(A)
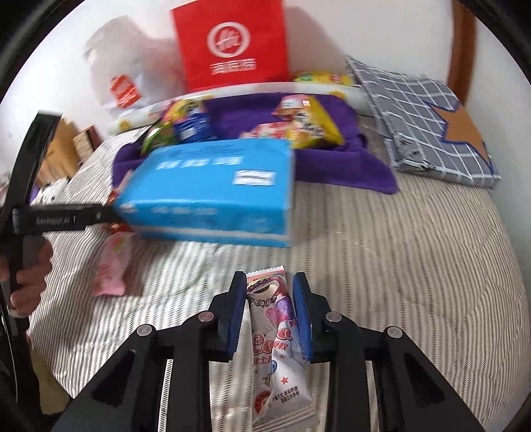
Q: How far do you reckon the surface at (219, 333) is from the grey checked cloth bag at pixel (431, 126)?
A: ~403 millimeters
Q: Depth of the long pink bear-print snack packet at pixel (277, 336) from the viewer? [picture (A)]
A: ~91 millimeters
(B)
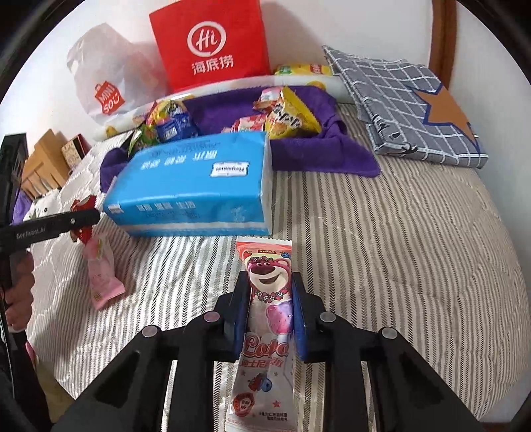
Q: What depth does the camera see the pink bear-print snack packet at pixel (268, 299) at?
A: ~101 millimeters
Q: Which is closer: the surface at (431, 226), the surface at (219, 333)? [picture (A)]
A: the surface at (219, 333)
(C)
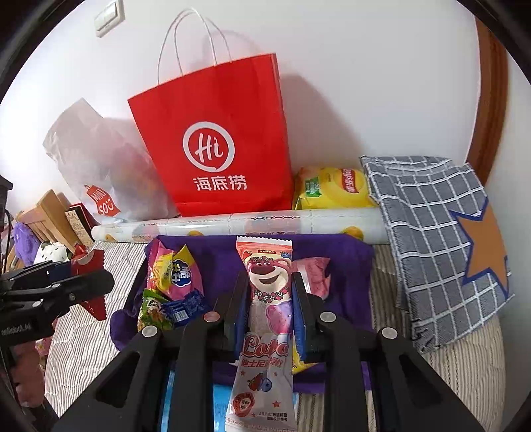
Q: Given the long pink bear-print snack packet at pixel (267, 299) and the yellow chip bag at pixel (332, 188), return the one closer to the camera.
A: the long pink bear-print snack packet
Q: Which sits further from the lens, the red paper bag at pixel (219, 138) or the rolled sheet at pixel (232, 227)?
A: the rolled sheet
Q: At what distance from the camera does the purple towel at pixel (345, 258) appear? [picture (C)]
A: ~262 millimeters
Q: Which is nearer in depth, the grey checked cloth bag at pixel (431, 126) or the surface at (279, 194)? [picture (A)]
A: the surface at (279, 194)
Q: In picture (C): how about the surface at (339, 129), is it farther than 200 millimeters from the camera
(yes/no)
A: yes
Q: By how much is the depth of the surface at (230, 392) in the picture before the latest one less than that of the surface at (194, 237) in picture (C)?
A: 214 millimeters
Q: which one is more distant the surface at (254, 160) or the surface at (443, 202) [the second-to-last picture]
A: the surface at (443, 202)
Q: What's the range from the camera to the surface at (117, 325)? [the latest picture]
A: ~208 millimeters
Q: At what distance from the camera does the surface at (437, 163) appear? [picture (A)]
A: ~191 millimeters
